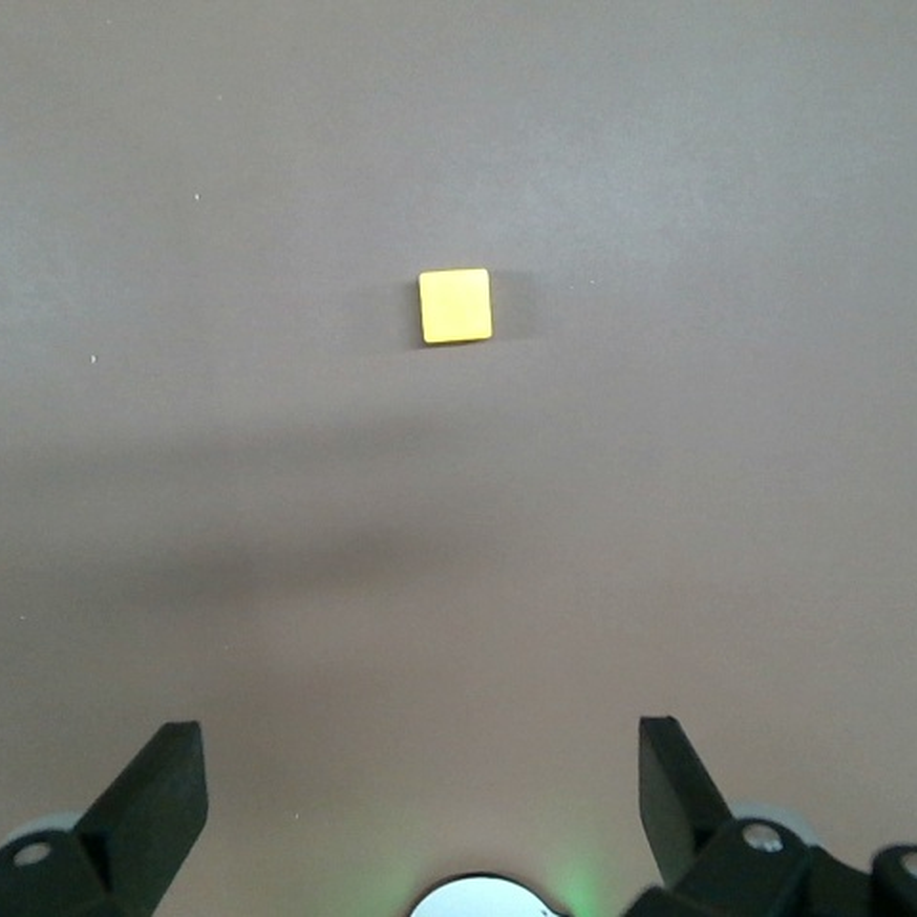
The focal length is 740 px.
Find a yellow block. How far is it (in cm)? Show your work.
Pixel: (455, 297)
Edges: (452, 270), (458, 340)
Size in pixels = sqrt((458 - 452)**2 + (340 - 270)**2) = 70 px
True size ~ 5.1 cm
Distance from the camera = focal length * true size / size in pixels = 740 * 5.1 / 70 = 53.9 cm
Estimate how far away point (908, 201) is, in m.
0.561
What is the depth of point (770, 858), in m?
0.099
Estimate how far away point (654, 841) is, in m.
0.136
